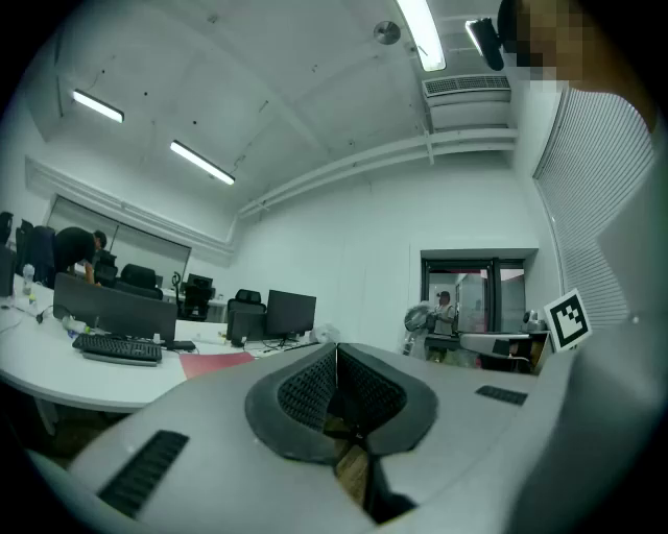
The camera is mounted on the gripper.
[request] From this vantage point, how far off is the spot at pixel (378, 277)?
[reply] 1.600 meters
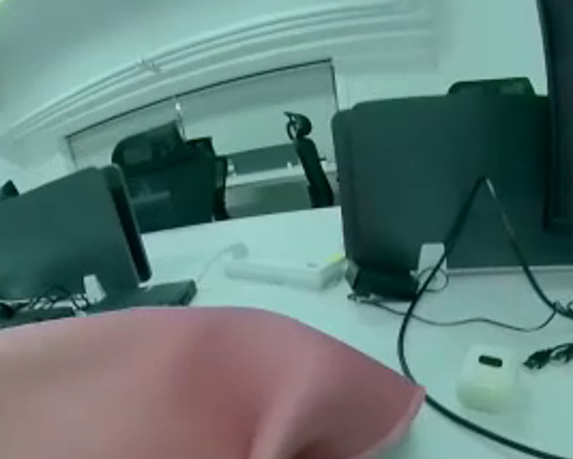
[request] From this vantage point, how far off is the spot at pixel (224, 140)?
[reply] 3.660 meters
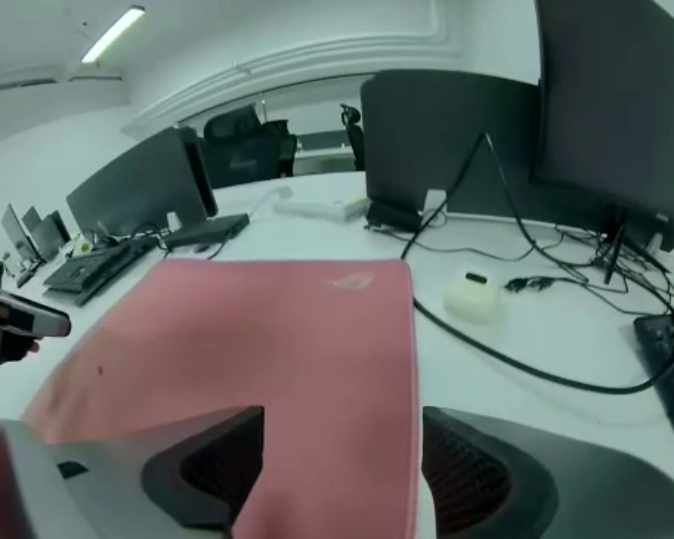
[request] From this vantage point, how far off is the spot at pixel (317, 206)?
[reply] 0.447 meters
